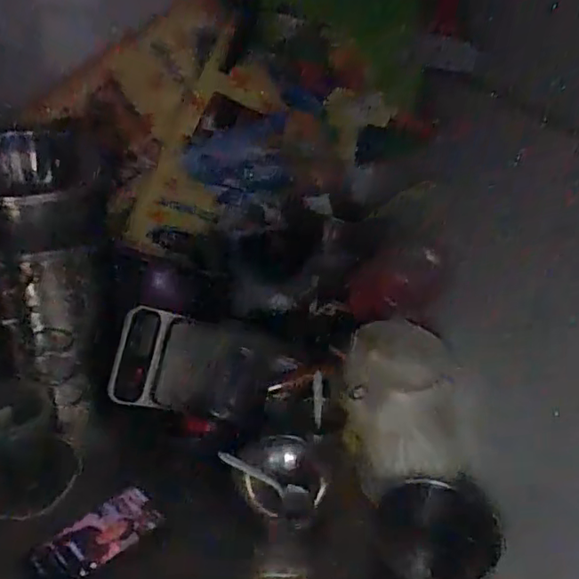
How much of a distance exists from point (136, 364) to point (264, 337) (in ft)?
0.564

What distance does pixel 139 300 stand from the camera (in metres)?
0.753

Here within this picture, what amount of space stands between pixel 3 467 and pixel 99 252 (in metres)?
0.326

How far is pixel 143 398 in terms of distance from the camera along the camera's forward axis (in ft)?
2.467

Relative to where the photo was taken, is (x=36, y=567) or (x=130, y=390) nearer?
(x=36, y=567)

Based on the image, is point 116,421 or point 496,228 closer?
point 496,228

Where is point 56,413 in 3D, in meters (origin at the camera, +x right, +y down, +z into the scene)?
(-0.313, 0.166, 0.763)

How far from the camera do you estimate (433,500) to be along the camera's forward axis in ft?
2.185

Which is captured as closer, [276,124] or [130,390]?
[276,124]

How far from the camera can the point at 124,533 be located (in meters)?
0.652

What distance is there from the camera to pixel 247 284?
76.2 cm

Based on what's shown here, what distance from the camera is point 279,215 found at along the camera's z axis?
0.738 m

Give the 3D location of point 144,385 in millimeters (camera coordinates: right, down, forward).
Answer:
(-191, 126, 754)

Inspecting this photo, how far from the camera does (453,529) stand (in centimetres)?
65.3

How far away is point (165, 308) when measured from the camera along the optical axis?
0.758 meters

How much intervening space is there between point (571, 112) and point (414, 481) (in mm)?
418

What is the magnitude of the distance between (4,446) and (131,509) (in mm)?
221

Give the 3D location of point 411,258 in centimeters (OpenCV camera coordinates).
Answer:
(14.8, -3.7, 71.8)

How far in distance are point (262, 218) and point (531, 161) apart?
315 mm

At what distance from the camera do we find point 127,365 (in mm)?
750

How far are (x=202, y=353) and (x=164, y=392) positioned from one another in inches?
2.81
